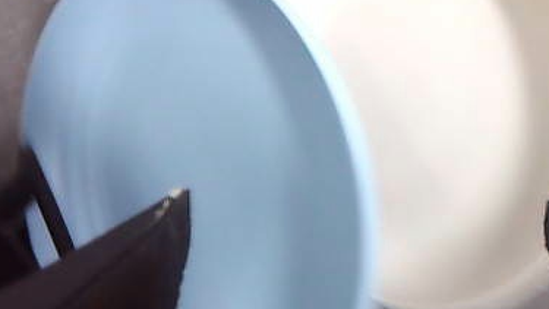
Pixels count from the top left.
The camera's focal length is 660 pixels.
[request] Left of the end effector or right of it, where's the blue plate at <192, 179>?
[reply] left
[request] For this image, determine the depth of the blue plate at <192, 179>. In inches, please.
[reply] 11.0 inches
